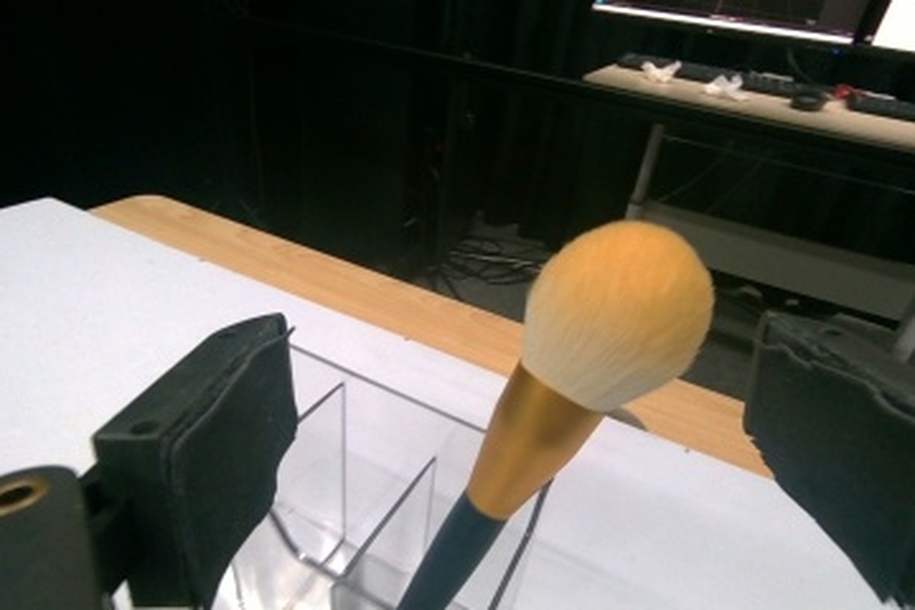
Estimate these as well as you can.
Q1. Scanning the photo from left to right, which object comes up first: the makeup brush at x=621, y=291 or the brush handle at x=461, y=545? Return JSON.
A1. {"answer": "the brush handle"}

Q2. Turn the image a quarter turn counterclockwise. Which of the makeup brush at x=621, y=291 or the shiny gold ferrule at x=540, y=430 would then be further right? Return JSON.
A2. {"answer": "the shiny gold ferrule"}

Q3. To drag a selection box from the center of the shiny gold ferrule at x=540, y=430 to the center of the brush handle at x=461, y=545 in top-origin pixel coordinates, would the y displacement be positive or negative? Return JSON.
A3. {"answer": "positive"}

Q4. If the camera were level and pointing due south, would the makeup brush at x=621, y=291 be toward the west or east? Return JSON.
A4. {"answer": "west"}

